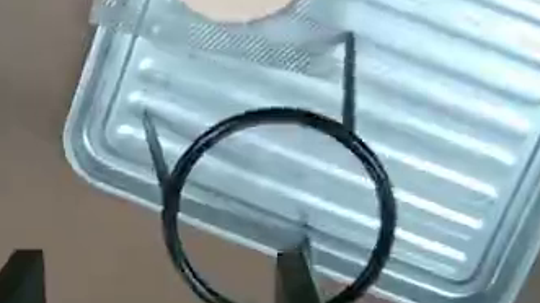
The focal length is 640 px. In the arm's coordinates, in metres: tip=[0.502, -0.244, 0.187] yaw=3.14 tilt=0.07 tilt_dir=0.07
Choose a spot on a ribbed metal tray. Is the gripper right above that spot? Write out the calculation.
Ribbed metal tray: pixel (498, 43)
Going straight down, the gripper lands at: (190, 186)
Error right in the image ≈ 0.149 m
Error up in the image ≈ 0.041 m
Image right, in the arm's axes = (cos(yaw), sin(yaw)) = (cos(3.14), sin(3.14)) = (-1.000, 0.002)
Image up, in the arm's axes = (-sin(yaw), cos(yaw)) = (-0.002, -1.000)
Move = error right · image right + error up · image up = 0.149 · (-1.000, 0.002) + 0.041 · (-0.002, -1.000) = (-0.149, -0.041) m
Target = tip + move = (0.502, -0.244) + (-0.149, -0.041) = (0.353, -0.285) m
Length of the move = √((-0.149)² + (-0.041)²) = 0.155 m
Lined up (within 0.02 m)? 0.155 ≥ 0.02, so no
